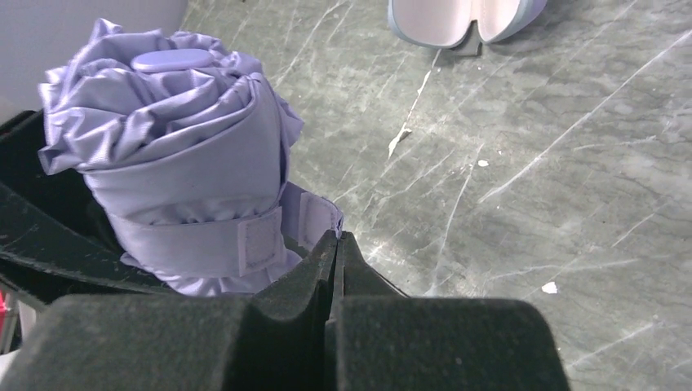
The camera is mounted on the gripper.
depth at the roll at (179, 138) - 3.8 inches.
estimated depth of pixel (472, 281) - 11.3 inches.
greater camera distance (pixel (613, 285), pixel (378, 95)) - Pixel (378, 95).
